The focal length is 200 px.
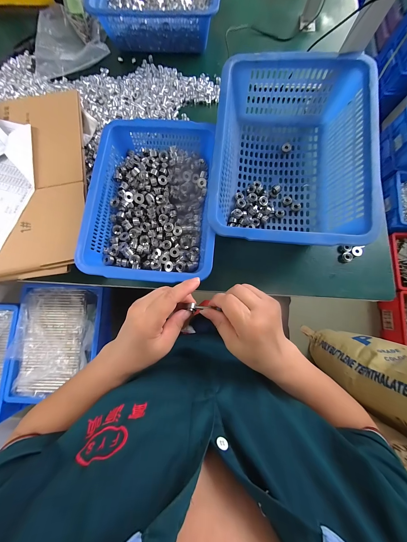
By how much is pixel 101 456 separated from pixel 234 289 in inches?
8.14

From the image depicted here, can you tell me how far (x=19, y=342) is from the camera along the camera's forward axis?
72.0 cm

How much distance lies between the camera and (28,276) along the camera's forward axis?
0.371m

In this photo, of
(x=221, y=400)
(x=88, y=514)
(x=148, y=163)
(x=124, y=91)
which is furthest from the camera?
(x=124, y=91)

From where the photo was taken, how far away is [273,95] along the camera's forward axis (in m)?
0.419

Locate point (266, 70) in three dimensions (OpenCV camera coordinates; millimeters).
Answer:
(123, -390, 382)

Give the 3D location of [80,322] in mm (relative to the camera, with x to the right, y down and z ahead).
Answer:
(-463, 194, 750)

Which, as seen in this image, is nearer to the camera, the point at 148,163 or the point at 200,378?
the point at 200,378

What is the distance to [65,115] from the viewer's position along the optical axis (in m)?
0.446

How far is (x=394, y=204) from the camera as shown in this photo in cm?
113.8

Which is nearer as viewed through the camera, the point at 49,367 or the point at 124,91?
the point at 124,91

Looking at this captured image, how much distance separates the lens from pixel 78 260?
1.089 ft

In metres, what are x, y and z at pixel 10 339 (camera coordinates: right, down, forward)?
(-0.703, 0.247, 0.725)

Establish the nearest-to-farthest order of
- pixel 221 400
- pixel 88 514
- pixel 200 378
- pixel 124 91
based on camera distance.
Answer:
pixel 88 514 → pixel 221 400 → pixel 200 378 → pixel 124 91

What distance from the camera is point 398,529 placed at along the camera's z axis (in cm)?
16.2

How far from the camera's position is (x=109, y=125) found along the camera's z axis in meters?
0.376

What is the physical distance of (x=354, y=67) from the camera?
36.4cm

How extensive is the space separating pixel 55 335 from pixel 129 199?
0.658 meters

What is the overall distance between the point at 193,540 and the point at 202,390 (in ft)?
0.354

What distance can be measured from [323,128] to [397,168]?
113.6cm

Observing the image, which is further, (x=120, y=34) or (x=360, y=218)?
(x=120, y=34)

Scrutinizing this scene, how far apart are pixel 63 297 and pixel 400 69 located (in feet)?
7.039

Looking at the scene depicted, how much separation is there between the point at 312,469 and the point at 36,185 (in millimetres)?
603
